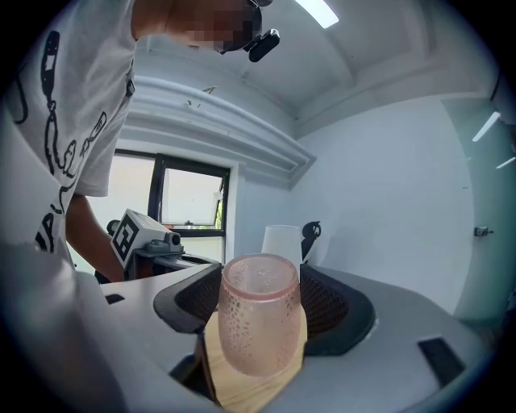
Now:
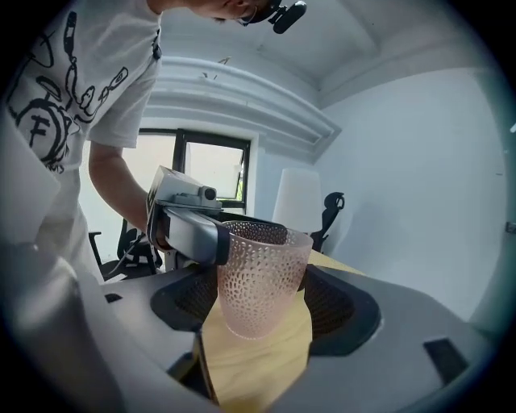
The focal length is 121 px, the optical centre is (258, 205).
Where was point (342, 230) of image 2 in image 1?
[320, 254]
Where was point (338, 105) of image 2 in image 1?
[313, 135]
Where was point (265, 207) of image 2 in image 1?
[245, 237]
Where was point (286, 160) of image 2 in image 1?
[265, 188]
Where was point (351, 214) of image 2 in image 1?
[328, 237]
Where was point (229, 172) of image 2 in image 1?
[208, 200]
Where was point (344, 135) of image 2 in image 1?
[319, 163]
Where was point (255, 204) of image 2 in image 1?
[235, 233]
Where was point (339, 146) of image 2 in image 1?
[314, 174]
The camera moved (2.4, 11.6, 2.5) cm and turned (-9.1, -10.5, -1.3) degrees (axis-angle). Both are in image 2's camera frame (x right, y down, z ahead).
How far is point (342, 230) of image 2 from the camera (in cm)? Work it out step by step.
Match in image 1: (320, 254)
Lens distortion: too large to triangulate
Depth ≈ 136.8 cm
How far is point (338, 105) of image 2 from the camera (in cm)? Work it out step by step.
Match in image 1: (313, 135)
Lens distortion: too large to triangulate
Depth ≈ 128.7 cm
